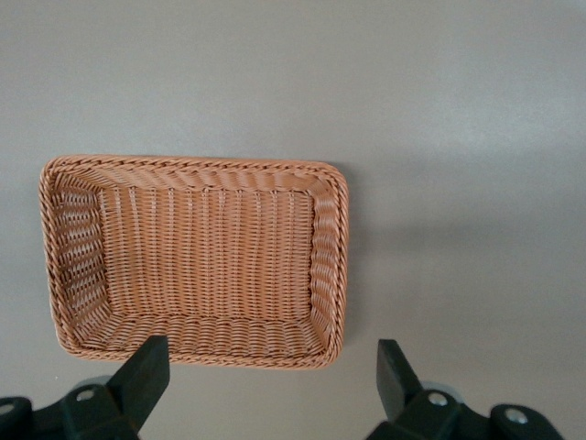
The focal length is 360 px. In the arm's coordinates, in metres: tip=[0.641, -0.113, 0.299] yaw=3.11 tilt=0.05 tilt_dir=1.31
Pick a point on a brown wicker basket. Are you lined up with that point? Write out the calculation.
Brown wicker basket: pixel (214, 254)
Spot straight below the gripper: (290, 240)
Gap right in the image ≈ -0.099 m
Gap up in the image ≈ -0.017 m
Image right, in the arm's axes = (cos(yaw), sin(yaw)) = (cos(3.11), sin(3.11)) = (-1.000, 0.032)
Image up, in the arm's axes = (-sin(yaw), cos(yaw)) = (-0.032, -1.000)
Move = gap right · image right + gap up · image up = -0.099 · (-1.000, 0.032) + (-0.017) · (-0.032, -1.000) = (0.100, 0.014) m
New position = tip + move = (0.641, -0.113) + (0.100, 0.014) = (0.741, -0.099) m
Length of the move = √(0.100² + 0.014²) = 0.101 m
Lined up (within 0.02 m)? 0.101 ≥ 0.02, so no
